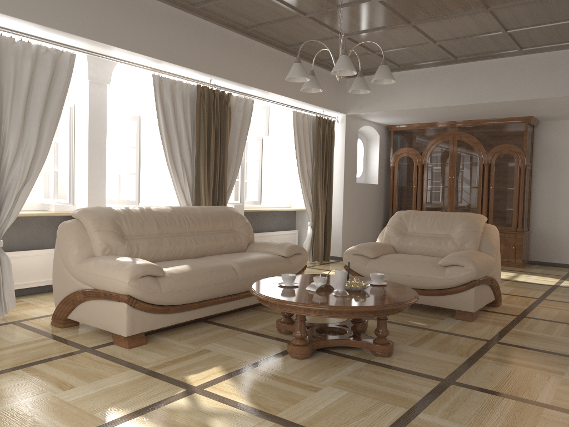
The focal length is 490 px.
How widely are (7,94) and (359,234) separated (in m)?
5.72

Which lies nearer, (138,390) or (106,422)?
(106,422)

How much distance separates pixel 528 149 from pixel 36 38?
271 inches

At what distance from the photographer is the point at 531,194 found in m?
7.97

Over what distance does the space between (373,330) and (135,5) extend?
11.7ft

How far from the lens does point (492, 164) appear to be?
7786 millimetres

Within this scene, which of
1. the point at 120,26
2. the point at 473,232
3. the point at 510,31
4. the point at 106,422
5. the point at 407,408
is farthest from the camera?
the point at 510,31

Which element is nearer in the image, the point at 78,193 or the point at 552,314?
the point at 552,314

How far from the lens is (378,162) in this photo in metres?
8.71

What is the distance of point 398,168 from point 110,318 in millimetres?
6473

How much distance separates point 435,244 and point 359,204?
3418 mm

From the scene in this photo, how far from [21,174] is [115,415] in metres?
2.45

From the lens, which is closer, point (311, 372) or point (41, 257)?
point (311, 372)

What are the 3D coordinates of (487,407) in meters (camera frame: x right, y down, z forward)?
(1.02, 0.97, 2.46)

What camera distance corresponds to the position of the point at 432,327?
3948 millimetres

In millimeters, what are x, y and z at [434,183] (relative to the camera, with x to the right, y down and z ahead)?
(2546, -504, 8348)

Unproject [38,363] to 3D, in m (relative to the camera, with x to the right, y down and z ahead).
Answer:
(-1.45, 0.89, 2.91)

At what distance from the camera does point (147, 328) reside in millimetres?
3345

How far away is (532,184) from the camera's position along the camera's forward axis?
313 inches

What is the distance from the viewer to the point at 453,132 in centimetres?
814

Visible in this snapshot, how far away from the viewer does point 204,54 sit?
524 cm

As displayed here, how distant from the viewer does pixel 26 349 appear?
3160 mm

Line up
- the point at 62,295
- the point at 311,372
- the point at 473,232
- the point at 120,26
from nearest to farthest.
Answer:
1. the point at 311,372
2. the point at 62,295
3. the point at 120,26
4. the point at 473,232
